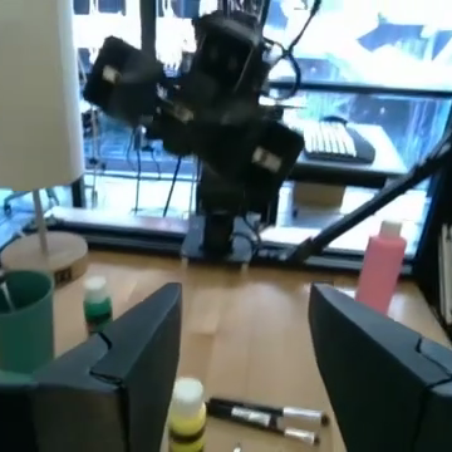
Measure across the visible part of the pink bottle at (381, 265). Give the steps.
Real size ~ 4.8 cm
Edge pixels: (363, 261), (399, 270)
Apparent size = sqrt((399 - 363)**2 + (270 - 261)**2) = 37 px
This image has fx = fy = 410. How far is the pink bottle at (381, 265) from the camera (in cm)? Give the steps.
Distance = focal length * real size / apparent size = 410 * 4.8 / 37 = 53.2 cm
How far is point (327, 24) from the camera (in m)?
3.041
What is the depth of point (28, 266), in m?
0.635
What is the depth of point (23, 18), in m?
0.477
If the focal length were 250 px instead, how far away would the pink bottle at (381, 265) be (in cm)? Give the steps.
Distance = focal length * real size / apparent size = 250 * 4.8 / 37 = 32.4 cm
